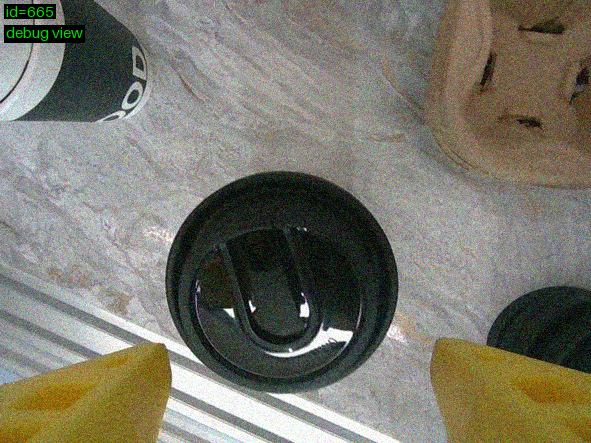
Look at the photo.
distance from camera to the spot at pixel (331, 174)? 24.1 cm
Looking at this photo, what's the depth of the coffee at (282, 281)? 12.2 cm
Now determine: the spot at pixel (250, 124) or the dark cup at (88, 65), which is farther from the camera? the spot at pixel (250, 124)
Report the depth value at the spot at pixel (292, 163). 24.3 cm
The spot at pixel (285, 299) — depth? 12.3 cm
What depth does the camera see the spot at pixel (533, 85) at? 18.6 cm
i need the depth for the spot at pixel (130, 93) 22.2 cm
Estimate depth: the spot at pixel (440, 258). 24.0 cm
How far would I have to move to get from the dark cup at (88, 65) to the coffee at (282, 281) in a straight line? 14.7 cm
